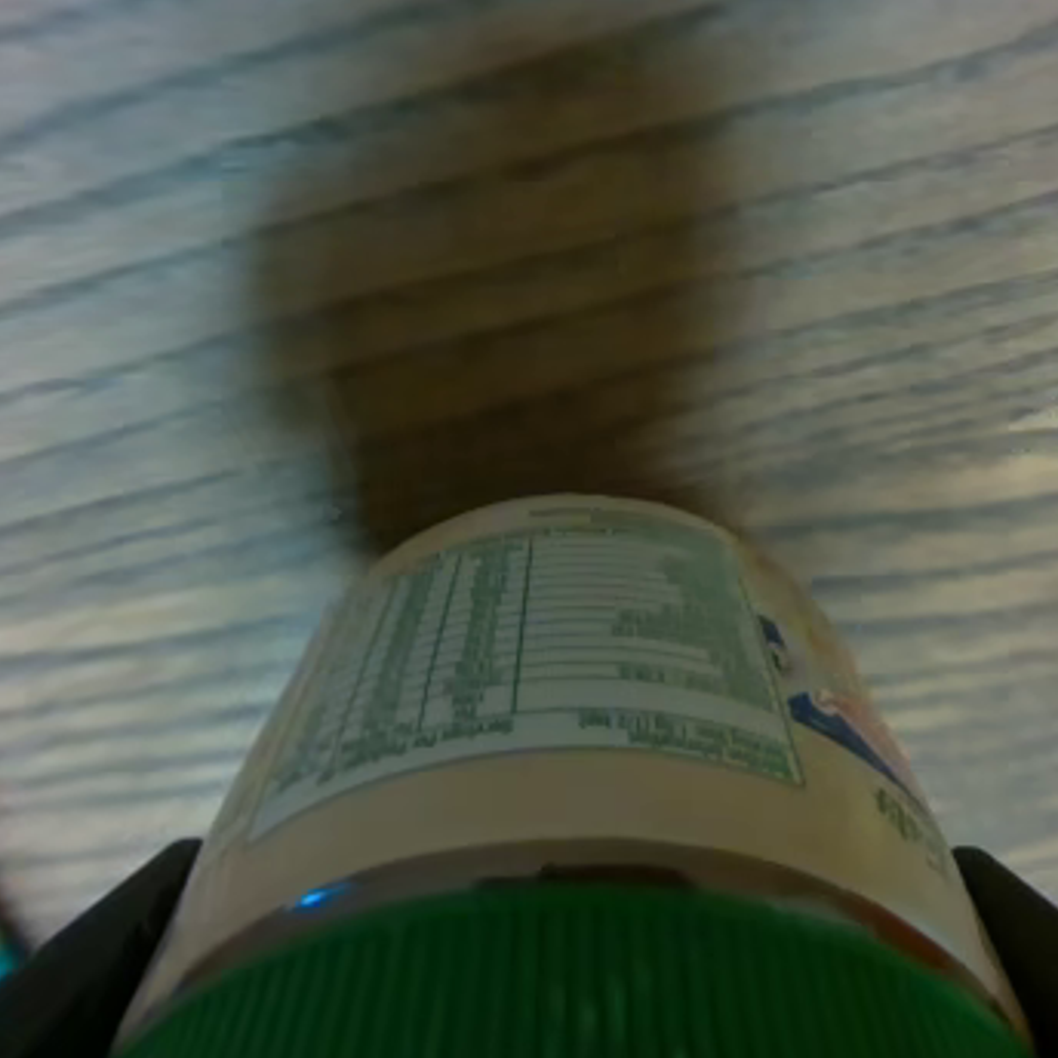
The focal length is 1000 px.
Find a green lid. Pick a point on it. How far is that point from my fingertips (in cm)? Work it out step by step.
Where the fingertips would meet: pixel (604, 900), depth ≈ 9.5 cm
Green lid: pixel (536, 985), depth ≈ 5.5 cm
Forward = object depth − fingertip depth = 5.5 − 9.5 = -4.0 cm
Right of the fingertips ≈ -0.4 cm
Down from the fingertips ≈ -1.0 cm
Total distance = √(forward² + right² + down²) = √((-4.0)² + (-0.4)² + (-1.0)²) = 4.1 cm
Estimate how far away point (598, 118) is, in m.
0.110
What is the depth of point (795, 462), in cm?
13.3
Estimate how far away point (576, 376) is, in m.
0.124
